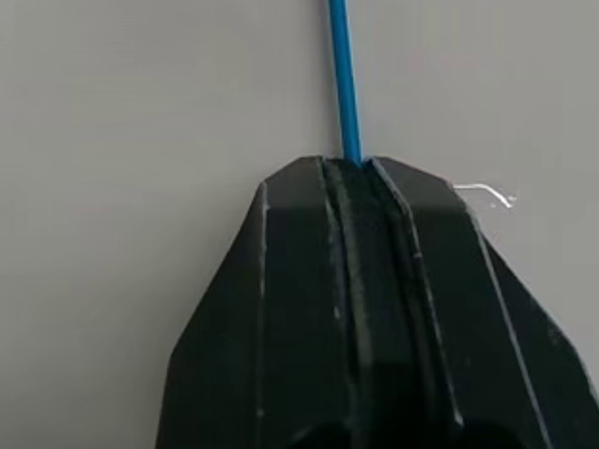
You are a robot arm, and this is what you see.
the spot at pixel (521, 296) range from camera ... 6.5 centimeters
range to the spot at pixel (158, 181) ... 9.9 centimeters
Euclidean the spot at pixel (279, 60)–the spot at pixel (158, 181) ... 2.3 centimeters
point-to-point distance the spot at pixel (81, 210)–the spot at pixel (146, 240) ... 1.0 centimeters
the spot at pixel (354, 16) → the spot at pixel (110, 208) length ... 4.3 centimeters
